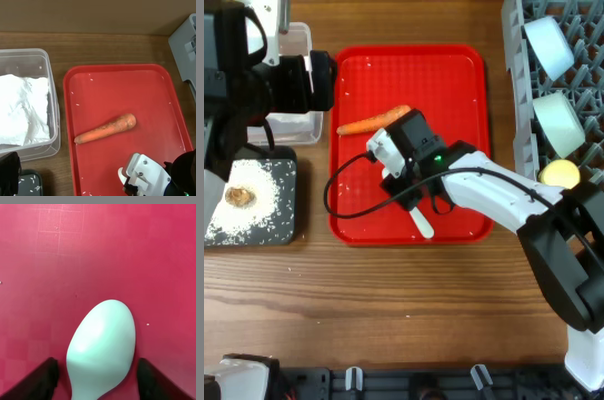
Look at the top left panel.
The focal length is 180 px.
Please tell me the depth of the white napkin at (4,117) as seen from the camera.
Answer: ~32.5 cm
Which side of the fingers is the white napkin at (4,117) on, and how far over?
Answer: Left: 19.1 cm
